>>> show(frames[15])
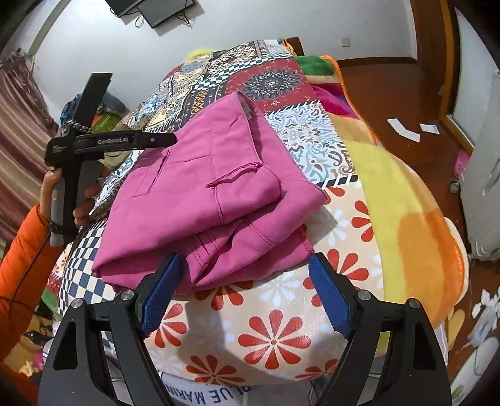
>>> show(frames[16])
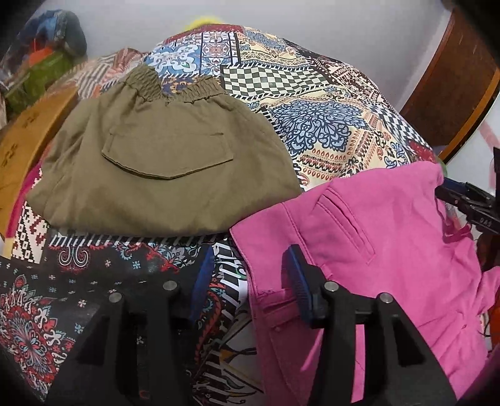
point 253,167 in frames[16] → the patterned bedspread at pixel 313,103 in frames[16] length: 6.2 inches
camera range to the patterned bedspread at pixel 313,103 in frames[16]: 9.2 inches
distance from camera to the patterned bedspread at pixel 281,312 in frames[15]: 4.0 inches
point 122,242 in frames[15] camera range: 4.3 inches
